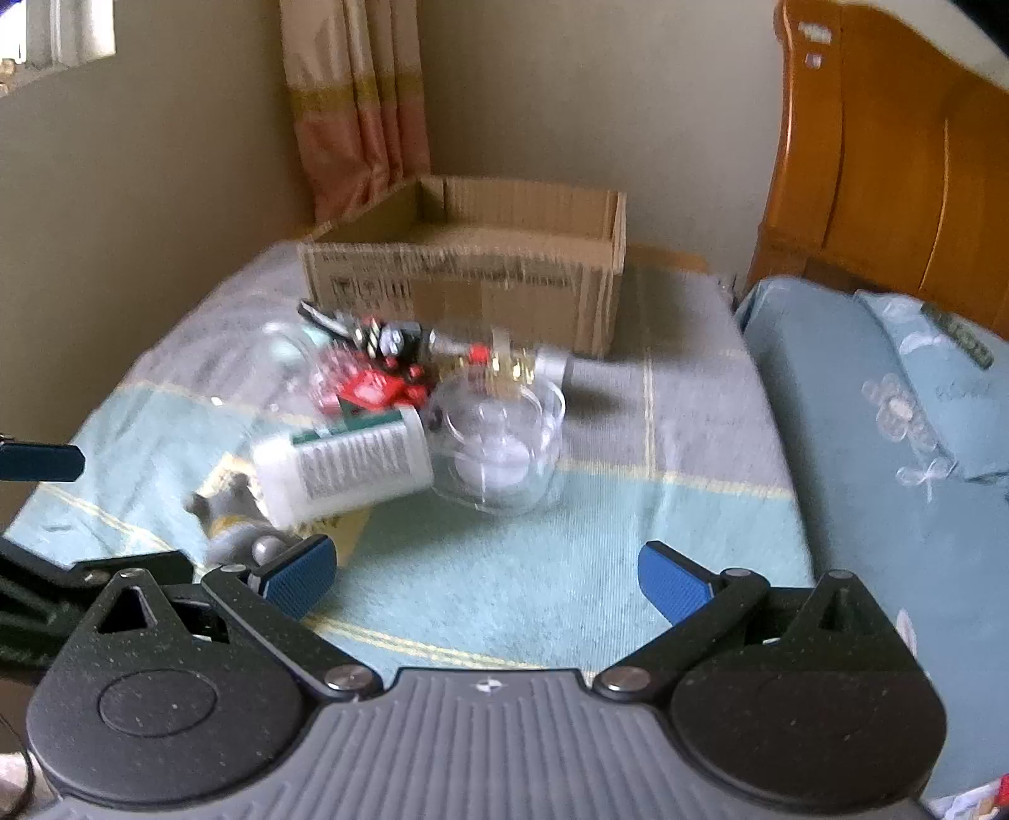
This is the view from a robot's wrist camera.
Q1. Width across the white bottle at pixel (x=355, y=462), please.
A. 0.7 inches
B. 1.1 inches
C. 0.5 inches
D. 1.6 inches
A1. D

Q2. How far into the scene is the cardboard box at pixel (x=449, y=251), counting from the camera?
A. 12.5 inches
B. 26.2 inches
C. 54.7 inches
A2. A

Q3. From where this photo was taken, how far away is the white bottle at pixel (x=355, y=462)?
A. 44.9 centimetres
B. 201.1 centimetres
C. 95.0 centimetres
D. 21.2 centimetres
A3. D

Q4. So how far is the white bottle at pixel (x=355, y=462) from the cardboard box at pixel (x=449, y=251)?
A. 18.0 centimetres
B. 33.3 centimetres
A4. A

